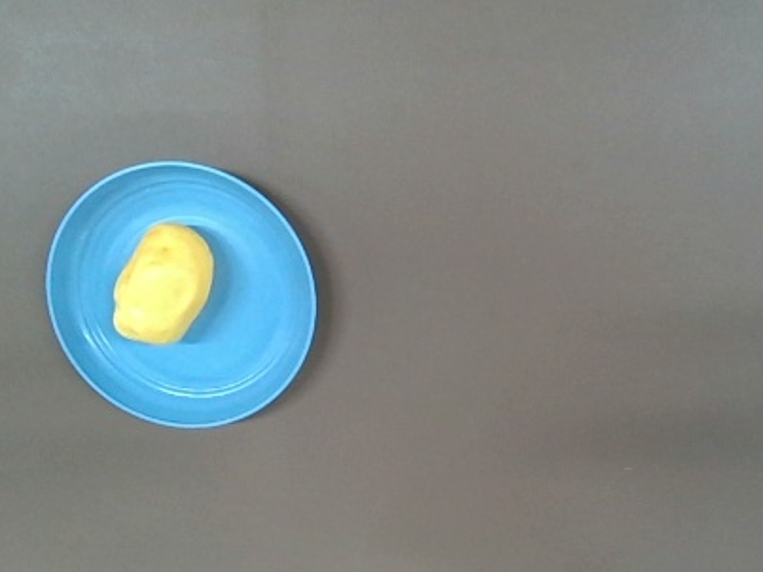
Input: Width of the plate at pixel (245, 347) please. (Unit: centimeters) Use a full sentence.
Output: The width across the plate at pixel (245, 347) works out to 19.9 centimeters.
